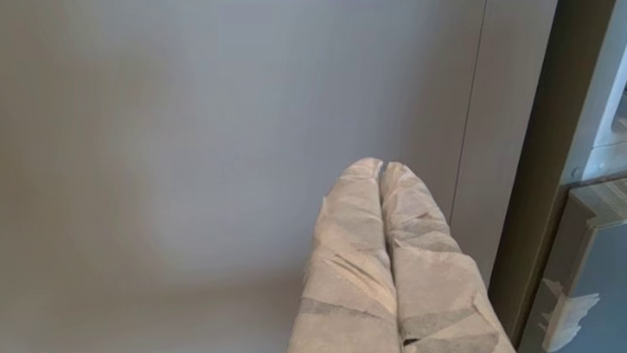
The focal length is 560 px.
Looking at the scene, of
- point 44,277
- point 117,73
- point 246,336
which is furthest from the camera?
point 246,336

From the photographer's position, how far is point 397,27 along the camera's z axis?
16.73 inches

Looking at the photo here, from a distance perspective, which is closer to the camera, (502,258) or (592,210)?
(592,210)

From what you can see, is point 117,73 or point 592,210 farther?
point 592,210

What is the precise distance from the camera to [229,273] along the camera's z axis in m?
0.527

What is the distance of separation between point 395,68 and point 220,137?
0.147 m

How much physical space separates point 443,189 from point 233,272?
0.216 metres

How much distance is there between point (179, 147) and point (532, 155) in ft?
1.164

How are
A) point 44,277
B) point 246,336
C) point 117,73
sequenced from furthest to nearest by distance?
point 246,336, point 44,277, point 117,73

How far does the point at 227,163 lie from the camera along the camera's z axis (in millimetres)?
453

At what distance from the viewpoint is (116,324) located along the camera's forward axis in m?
0.528

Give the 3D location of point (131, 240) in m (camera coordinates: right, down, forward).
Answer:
(-0.153, 0.053, 0.473)

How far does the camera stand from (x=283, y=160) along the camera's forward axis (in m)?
0.467

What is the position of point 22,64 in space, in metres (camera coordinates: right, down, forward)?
(-0.185, -0.071, 0.367)

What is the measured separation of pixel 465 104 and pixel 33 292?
0.404 meters

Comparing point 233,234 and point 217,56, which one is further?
point 233,234

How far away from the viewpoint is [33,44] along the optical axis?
362 mm

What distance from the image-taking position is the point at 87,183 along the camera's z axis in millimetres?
430

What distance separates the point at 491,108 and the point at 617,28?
116 millimetres

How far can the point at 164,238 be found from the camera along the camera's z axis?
1.579ft

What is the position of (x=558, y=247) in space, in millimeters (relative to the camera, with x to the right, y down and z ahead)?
(252, 72, 570)

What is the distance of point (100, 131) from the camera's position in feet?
1.341

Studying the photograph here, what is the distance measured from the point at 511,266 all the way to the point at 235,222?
34.6cm
